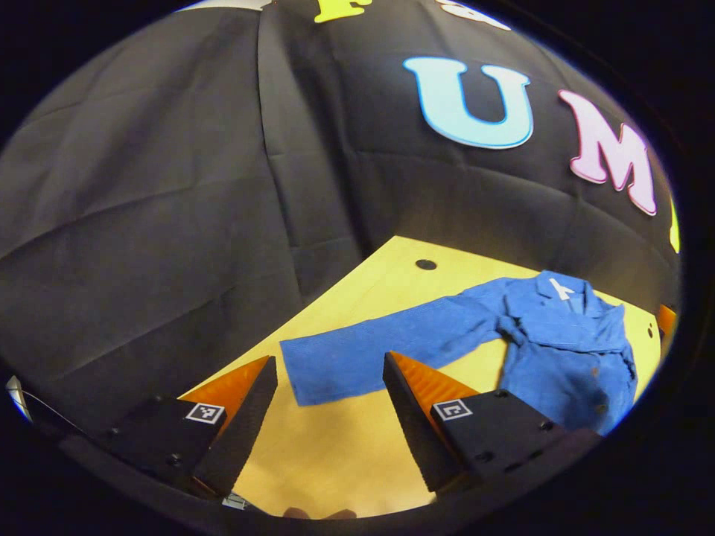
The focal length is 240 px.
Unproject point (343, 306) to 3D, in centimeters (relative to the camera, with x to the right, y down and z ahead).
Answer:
(-2.5, 8.2, 44.1)

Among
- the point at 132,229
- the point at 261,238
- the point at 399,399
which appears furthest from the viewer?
the point at 261,238

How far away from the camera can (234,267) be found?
2.114 feet

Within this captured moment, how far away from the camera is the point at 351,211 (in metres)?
0.795

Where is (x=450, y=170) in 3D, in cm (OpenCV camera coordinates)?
(25.3, -28.9, 54.6)

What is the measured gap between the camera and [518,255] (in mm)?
567

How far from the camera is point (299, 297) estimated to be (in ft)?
2.905

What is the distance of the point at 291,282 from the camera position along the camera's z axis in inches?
33.06

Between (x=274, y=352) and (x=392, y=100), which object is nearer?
(x=274, y=352)

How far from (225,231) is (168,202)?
0.196 m

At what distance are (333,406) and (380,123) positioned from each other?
2.401 feet

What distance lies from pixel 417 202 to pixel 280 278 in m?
0.530

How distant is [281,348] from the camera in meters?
0.341

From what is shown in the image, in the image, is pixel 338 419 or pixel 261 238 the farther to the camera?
pixel 261 238

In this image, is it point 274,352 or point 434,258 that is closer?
point 274,352

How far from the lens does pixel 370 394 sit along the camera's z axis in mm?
272

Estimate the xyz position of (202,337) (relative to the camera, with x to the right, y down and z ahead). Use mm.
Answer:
(-473, 247, 597)

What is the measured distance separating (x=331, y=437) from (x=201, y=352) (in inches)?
24.15

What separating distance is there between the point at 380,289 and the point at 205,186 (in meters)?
0.540

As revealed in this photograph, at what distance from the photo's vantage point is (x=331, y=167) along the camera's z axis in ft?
2.340

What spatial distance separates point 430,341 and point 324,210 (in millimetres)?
598

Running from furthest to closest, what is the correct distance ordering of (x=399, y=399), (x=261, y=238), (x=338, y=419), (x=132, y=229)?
(x=261, y=238), (x=132, y=229), (x=338, y=419), (x=399, y=399)

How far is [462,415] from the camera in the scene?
67mm
